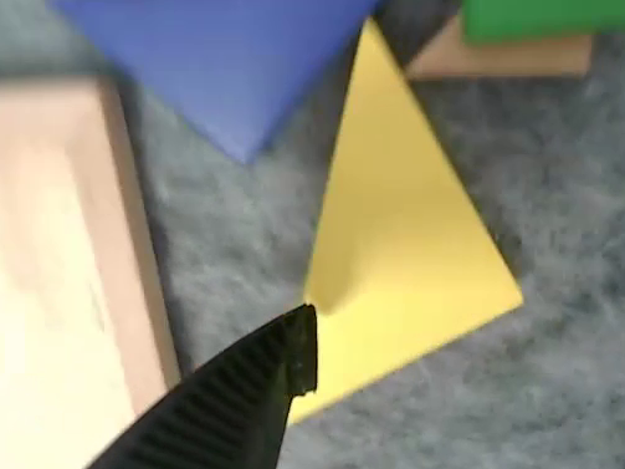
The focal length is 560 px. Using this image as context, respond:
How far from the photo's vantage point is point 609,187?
119 mm

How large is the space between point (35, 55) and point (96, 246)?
0.138 ft

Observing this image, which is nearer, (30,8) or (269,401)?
(269,401)

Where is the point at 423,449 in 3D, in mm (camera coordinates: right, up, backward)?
(30, -59, -152)

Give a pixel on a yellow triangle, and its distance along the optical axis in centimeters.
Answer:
(399, 248), 12.6 centimeters

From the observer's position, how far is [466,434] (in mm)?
149

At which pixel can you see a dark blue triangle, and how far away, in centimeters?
(225,47), 10.9 centimeters

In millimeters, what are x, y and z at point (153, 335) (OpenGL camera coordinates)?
(-37, -24, -135)

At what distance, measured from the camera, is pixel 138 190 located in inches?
5.09

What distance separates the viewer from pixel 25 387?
15.5 centimetres

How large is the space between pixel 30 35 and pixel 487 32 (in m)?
0.09

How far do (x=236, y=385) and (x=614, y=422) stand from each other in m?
0.10

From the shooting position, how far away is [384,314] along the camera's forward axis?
13.3 centimetres

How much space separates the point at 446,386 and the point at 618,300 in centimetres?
4.7

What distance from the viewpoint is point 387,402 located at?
14.8 centimetres

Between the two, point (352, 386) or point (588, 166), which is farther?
point (352, 386)

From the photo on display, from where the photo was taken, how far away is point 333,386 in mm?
143

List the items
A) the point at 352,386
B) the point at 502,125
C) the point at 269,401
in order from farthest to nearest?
the point at 352,386
the point at 502,125
the point at 269,401

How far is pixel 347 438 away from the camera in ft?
0.50
